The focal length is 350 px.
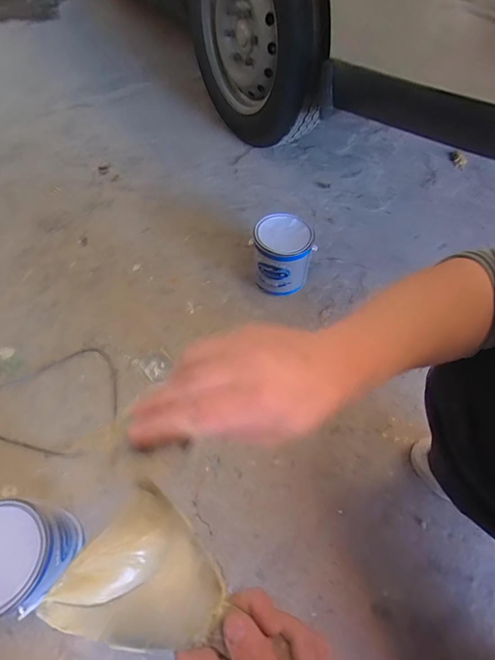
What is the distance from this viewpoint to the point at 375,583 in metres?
0.63

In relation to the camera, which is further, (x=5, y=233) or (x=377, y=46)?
(x=5, y=233)

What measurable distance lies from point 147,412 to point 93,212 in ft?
3.72

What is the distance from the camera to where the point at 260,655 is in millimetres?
213

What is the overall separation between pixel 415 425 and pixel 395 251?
0.57 meters

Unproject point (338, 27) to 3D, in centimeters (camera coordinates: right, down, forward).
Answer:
(21.7, -72.0, 82.4)

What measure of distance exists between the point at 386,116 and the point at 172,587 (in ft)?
3.28

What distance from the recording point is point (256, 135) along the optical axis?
134.6 cm

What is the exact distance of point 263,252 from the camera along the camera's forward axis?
86.4 centimetres

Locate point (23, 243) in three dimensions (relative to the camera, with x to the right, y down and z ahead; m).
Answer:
(-0.706, -0.273, 1.095)

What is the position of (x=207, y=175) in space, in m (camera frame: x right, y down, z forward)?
(-0.140, -0.548, 1.226)

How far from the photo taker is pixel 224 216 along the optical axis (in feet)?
3.63

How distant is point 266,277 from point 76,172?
889mm

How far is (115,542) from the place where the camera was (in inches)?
8.69

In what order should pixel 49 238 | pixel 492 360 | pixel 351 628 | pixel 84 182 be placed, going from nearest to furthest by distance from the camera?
pixel 492 360 → pixel 351 628 → pixel 49 238 → pixel 84 182

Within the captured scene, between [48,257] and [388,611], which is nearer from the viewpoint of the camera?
[388,611]

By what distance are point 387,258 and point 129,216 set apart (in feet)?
2.75

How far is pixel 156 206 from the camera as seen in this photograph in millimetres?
1124

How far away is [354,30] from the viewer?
76.8 centimetres

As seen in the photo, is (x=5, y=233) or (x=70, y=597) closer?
(x=70, y=597)

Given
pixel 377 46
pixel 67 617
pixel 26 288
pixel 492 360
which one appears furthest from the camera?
pixel 26 288

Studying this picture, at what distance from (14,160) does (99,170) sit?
0.32m

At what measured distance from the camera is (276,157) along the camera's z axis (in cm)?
135.6
